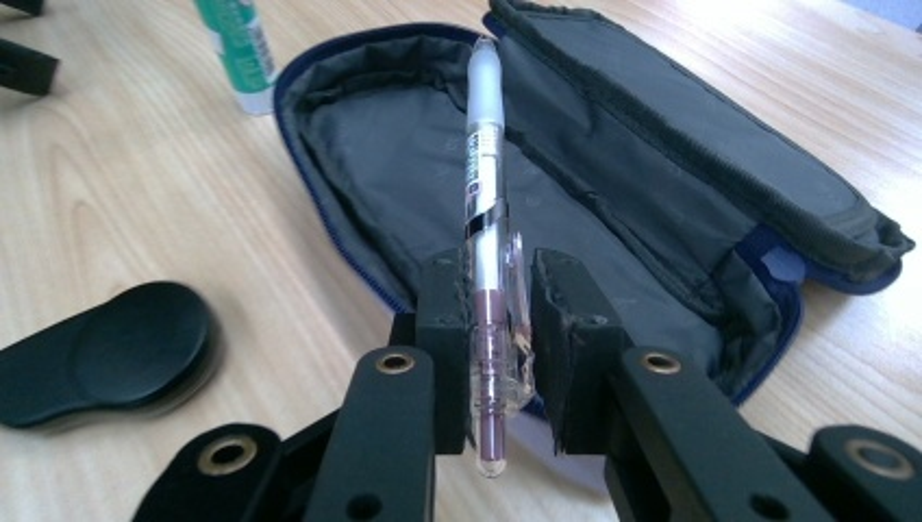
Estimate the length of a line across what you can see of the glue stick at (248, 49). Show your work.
Actual span: about 2.2 cm
Edges: (223, 60), (265, 43)
Apparent span = sqrt((265 - 223)^2 + (60 - 43)^2) = 45 px
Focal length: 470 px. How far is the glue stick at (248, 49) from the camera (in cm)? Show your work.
Distance from the camera = focal length * actual span / apparent span = 470 * 2.2 / 45 = 23.0 cm
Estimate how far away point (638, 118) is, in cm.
18.9
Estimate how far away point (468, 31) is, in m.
0.24
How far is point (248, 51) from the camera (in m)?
0.23
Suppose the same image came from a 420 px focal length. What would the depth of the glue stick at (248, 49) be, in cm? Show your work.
Distance from the camera = focal length * actual span / apparent span = 420 * 2.2 / 45 = 20.5 cm
